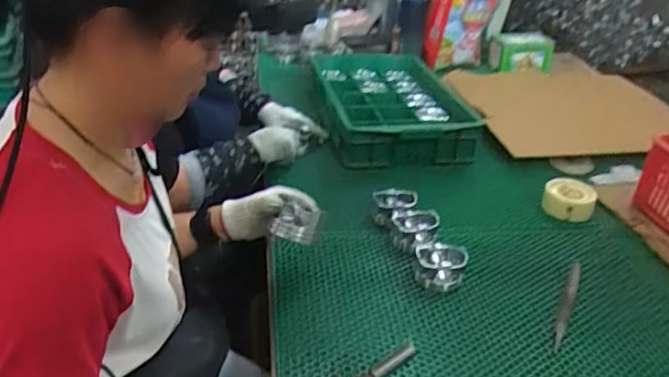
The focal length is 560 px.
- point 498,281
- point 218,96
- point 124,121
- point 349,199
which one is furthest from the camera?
point 218,96

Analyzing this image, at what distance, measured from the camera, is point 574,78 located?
161.6 cm

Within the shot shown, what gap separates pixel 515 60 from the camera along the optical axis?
166.1cm

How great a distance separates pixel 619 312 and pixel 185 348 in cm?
64.8

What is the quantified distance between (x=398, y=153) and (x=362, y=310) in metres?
0.465

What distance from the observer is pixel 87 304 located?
50.5 cm

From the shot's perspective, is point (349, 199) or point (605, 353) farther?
point (349, 199)

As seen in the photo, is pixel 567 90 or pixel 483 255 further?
pixel 567 90

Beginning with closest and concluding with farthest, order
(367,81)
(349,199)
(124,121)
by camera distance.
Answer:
1. (124,121)
2. (349,199)
3. (367,81)

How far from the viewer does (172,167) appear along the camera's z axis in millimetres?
1024

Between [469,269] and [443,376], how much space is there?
22.4 centimetres

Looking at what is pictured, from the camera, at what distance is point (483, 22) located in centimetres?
168.0

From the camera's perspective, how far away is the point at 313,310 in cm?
84.3

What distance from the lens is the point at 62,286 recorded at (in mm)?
500

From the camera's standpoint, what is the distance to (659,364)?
30.66 inches

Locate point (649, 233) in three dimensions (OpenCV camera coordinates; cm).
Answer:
(58.6, 8.4, 103.6)

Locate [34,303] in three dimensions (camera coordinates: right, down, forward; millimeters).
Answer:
(-269, 103, 498)

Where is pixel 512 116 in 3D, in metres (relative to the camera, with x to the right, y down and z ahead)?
(0.537, -0.217, 1.682)

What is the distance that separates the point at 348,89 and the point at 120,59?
101.9 centimetres

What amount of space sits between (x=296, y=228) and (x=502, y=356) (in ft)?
1.140

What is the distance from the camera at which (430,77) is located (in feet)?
5.022

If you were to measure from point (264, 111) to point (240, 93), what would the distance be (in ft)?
0.232

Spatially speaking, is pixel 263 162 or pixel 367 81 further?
pixel 367 81
